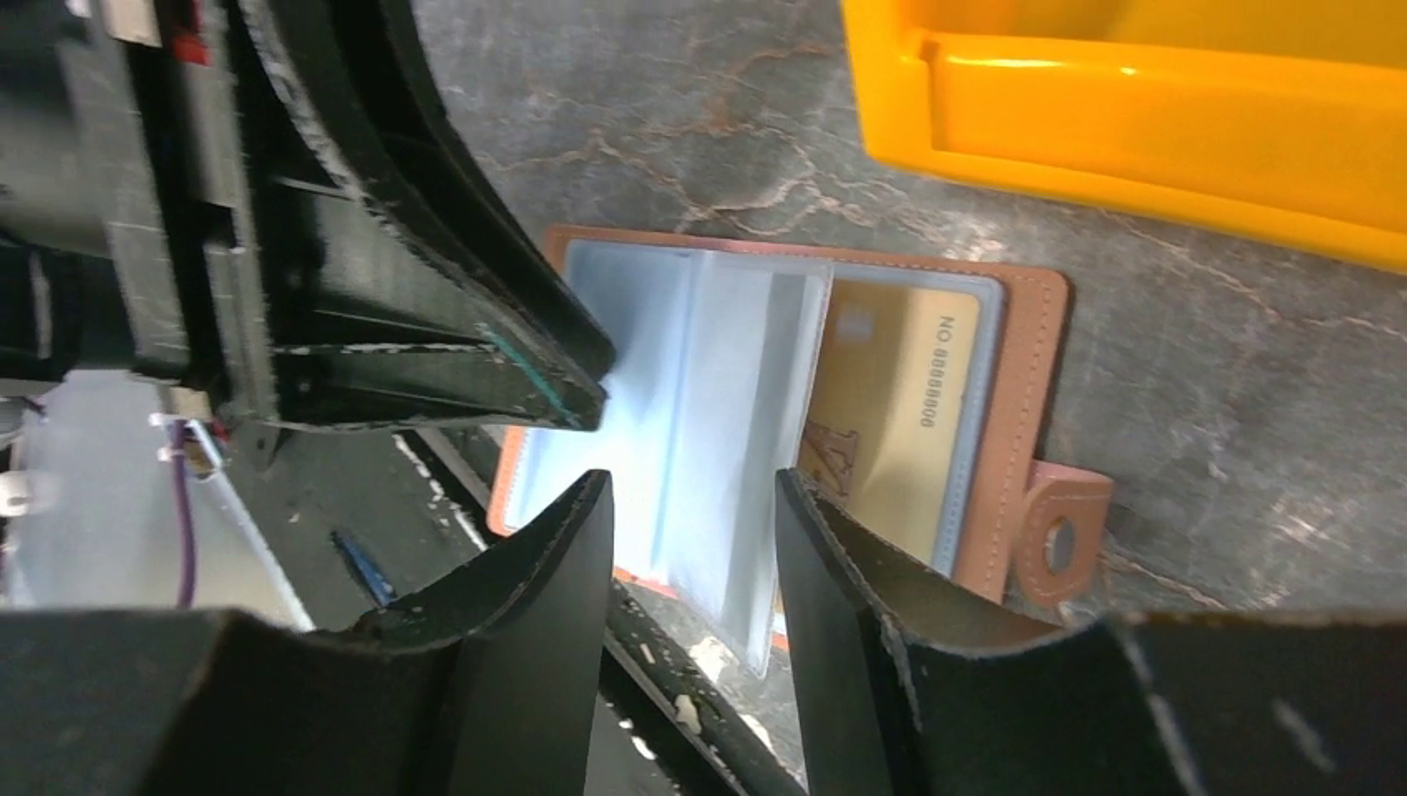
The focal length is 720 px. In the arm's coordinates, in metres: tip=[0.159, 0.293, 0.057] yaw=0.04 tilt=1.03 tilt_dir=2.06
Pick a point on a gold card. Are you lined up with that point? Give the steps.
Gold card: pixel (901, 330)
Spot straight below the gripper: (746, 474)
Error right in the image ≈ 0.030 m
Error up in the image ≈ 0.033 m
Image right, in the arm's axes = (cos(yaw), sin(yaw)) = (cos(0.04), sin(0.04)) = (0.999, 0.040)
Image up, in the arm's axes = (-sin(yaw), cos(yaw)) = (-0.040, 0.999)
Move = error right × image right + error up × image up = 0.030 × (0.999, 0.040) + 0.033 × (-0.040, 0.999) = (0.029, 0.034) m
Goal = tip + move = (0.159, 0.293) + (0.029, 0.034) = (0.188, 0.327) m
Distance to move = √(0.029² + 0.034²) = 0.045 m
Lined up (within 0.02 m)? 0.045 ≥ 0.02, so no
